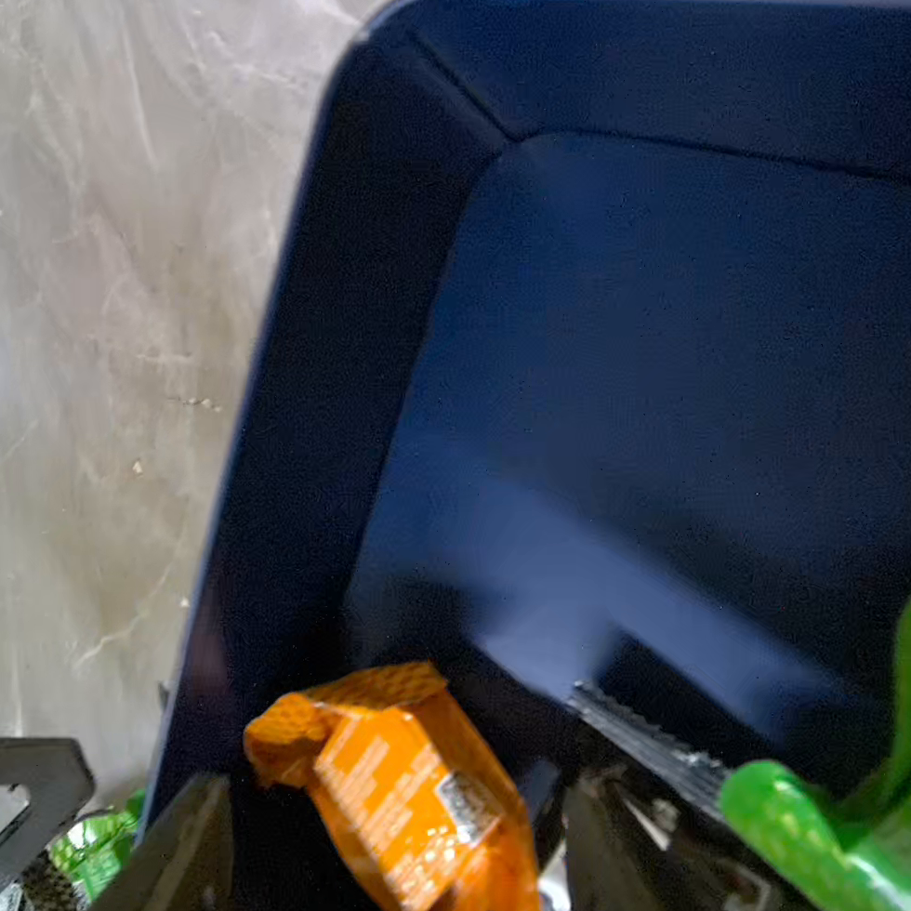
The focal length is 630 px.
The orange packet at (371, 741) lies roughly 0.054m from the fingertips.
